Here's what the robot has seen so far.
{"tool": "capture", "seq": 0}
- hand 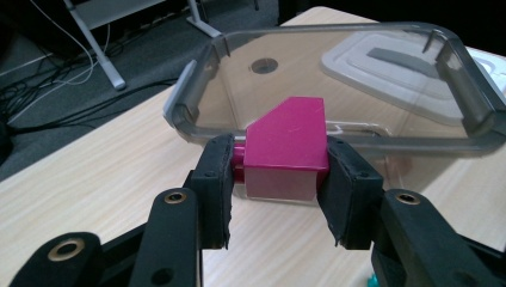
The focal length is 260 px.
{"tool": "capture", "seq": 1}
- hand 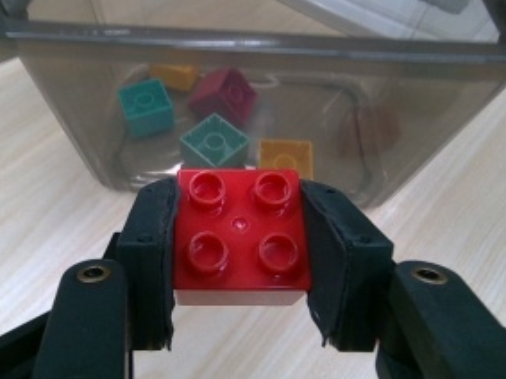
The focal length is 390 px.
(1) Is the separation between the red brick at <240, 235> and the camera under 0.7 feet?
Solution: Yes
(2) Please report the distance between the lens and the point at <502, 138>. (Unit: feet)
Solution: 1 foot
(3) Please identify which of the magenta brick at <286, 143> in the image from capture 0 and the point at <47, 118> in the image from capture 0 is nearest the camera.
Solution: The magenta brick at <286, 143> in the image from capture 0
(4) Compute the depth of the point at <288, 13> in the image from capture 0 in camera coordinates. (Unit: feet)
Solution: 5 feet
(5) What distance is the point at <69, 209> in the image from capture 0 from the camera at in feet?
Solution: 1 foot
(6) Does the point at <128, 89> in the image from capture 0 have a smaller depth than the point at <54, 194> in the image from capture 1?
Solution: No
